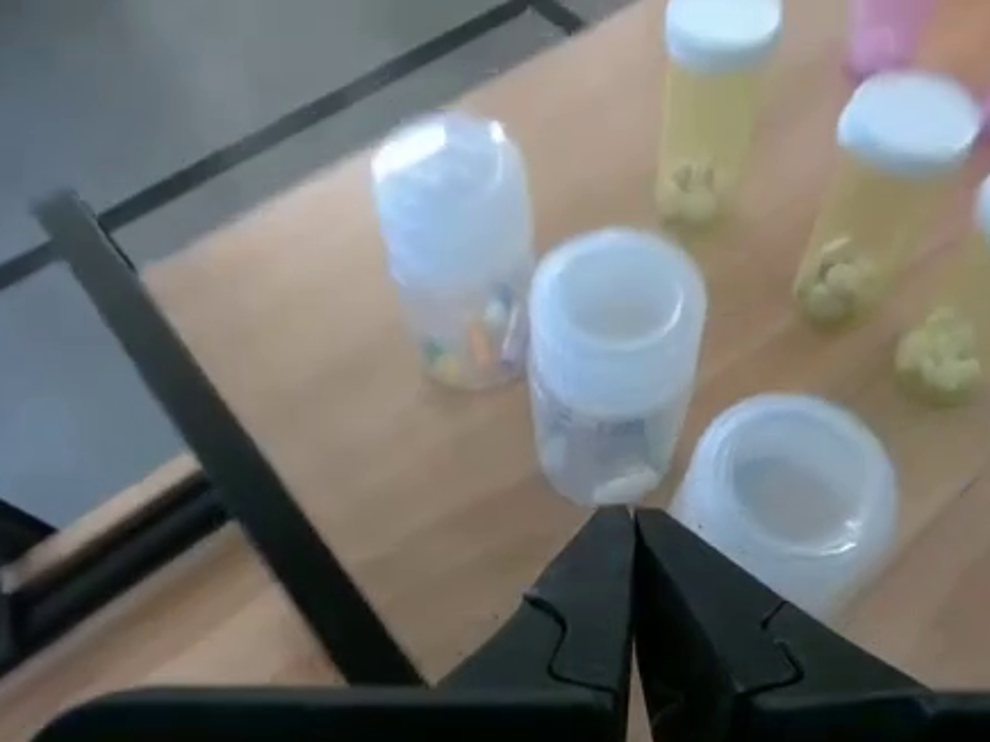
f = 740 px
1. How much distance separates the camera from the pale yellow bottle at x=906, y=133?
Approx. 15.2 cm.
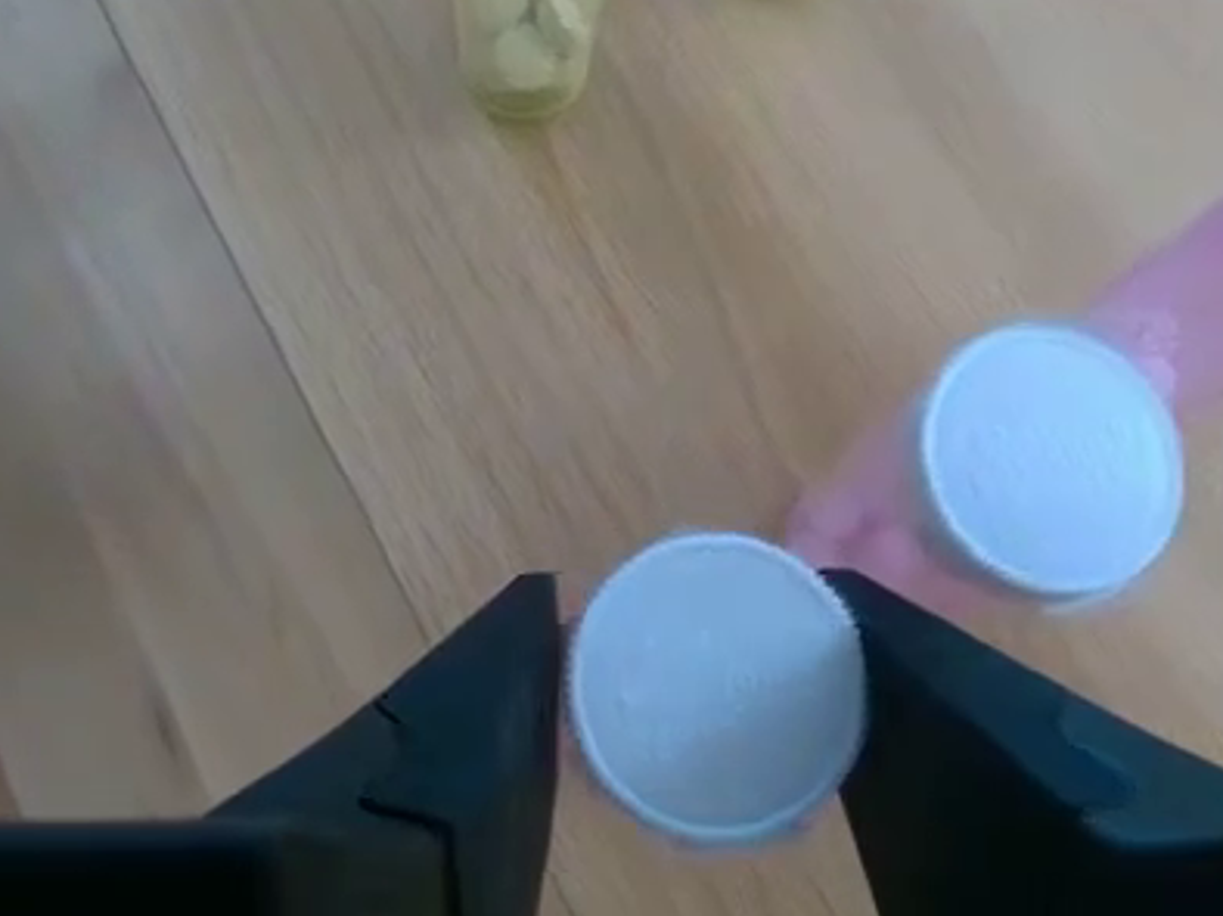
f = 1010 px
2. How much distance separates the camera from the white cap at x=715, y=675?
Approx. 8.9 cm.
